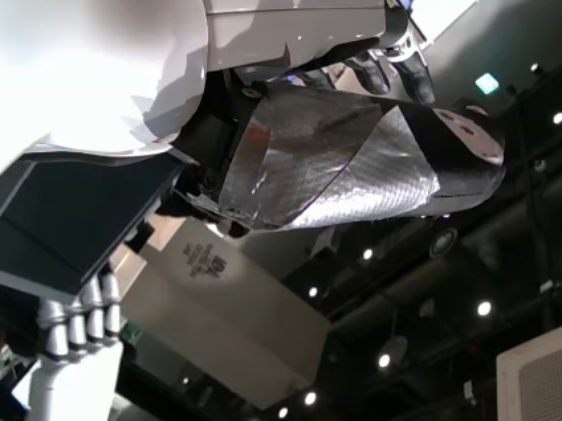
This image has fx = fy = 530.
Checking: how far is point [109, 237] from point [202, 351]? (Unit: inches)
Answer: 271.7 in or so.
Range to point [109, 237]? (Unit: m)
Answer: Around 0.350 m.
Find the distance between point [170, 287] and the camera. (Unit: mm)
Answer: Depth: 6616 mm.
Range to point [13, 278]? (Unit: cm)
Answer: The depth is 31.1 cm.
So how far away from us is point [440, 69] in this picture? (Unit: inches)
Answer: Estimated at 255.7 in.
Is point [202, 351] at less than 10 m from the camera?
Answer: yes
